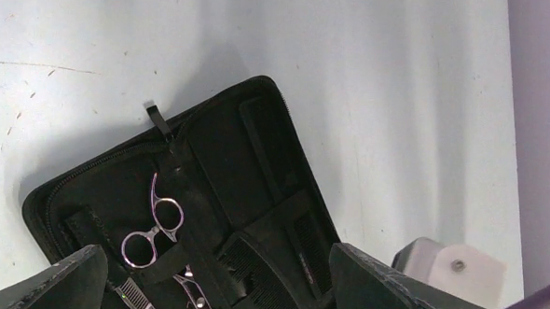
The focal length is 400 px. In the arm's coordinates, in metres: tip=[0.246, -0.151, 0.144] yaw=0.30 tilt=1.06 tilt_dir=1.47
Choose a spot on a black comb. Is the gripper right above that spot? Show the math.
Black comb: pixel (271, 295)
Spot straight below the gripper: (98, 244)
Error right in the image ~ 0.142 m
Error up in the image ~ -0.046 m
Image right, in the arm's axes = (cos(yaw), sin(yaw)) = (cos(0.30), sin(0.30)) = (0.955, 0.296)
Image up, in the arm's axes = (-sin(yaw), cos(yaw)) = (-0.296, 0.955)
Move = error right * image right + error up * image up = 0.142 * (0.955, 0.296) + (-0.046) * (-0.296, 0.955) = (0.149, -0.002) m
Target = tip + move = (0.246, -0.151) + (0.149, -0.002) = (0.395, -0.153) m
Length of the move = sqrt(0.149**2 + (-0.002)**2) = 0.149 m
Lined up (within 0.02 m)? 0.149 >= 0.02, so no
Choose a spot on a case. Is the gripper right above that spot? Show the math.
Case: pixel (222, 153)
Spot straight below the gripper: (98, 244)
Error right in the image ~ 0.090 m
Error up in the image ~ 0.066 m
Image right, in the arm's axes = (cos(yaw), sin(yaw)) = (cos(0.30), sin(0.30)) = (0.955, 0.296)
Image up, in the arm's axes = (-sin(yaw), cos(yaw)) = (-0.296, 0.955)
Move = error right * image right + error up * image up = 0.090 * (0.955, 0.296) + 0.066 * (-0.296, 0.955) = (0.066, 0.090) m
Target = tip + move = (0.246, -0.151) + (0.066, 0.090) = (0.312, -0.061) m
Length of the move = sqrt(0.066**2 + 0.090**2) = 0.112 m
Lined up (within 0.02 m)? 0.112 >= 0.02, so no
